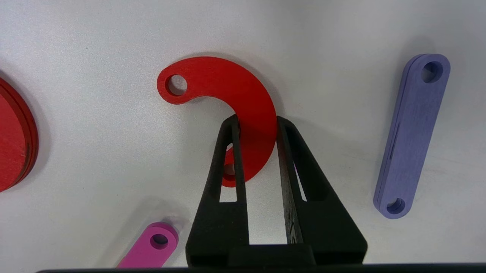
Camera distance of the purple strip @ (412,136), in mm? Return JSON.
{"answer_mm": 122}
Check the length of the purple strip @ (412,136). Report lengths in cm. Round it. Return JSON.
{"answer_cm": 9}
